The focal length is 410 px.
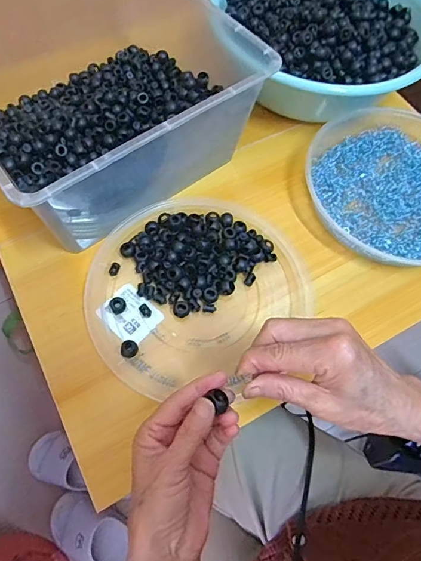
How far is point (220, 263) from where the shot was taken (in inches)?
17.86

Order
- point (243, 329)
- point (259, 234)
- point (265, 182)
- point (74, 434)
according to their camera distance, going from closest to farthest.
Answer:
point (74, 434)
point (243, 329)
point (259, 234)
point (265, 182)

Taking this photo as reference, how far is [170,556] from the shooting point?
0.885 feet

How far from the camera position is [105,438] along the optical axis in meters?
0.39

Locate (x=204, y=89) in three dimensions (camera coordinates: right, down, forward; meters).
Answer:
(-0.008, -0.234, 0.494)

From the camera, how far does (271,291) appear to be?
0.46 metres

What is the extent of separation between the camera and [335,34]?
503 mm

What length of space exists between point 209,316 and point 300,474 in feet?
0.60

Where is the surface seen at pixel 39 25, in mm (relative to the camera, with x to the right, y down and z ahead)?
(-244, -362, 559)

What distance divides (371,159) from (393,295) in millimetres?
180

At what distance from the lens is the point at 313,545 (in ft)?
1.22

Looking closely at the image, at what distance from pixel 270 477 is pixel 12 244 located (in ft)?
1.23

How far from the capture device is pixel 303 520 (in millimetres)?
393

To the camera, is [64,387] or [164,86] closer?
[64,387]

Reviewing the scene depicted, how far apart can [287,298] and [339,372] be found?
7.76 inches

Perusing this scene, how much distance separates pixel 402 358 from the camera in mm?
946

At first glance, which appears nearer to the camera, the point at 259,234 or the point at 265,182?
the point at 259,234

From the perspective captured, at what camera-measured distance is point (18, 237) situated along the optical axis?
46.2cm

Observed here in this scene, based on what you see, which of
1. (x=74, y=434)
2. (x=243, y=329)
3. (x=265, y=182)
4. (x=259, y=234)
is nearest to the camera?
(x=74, y=434)

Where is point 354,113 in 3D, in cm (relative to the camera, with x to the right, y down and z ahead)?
(19.2, -22.4, 55.2)

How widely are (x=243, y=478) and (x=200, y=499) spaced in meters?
0.13

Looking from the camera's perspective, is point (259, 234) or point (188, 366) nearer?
point (188, 366)

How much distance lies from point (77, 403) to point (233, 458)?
166mm
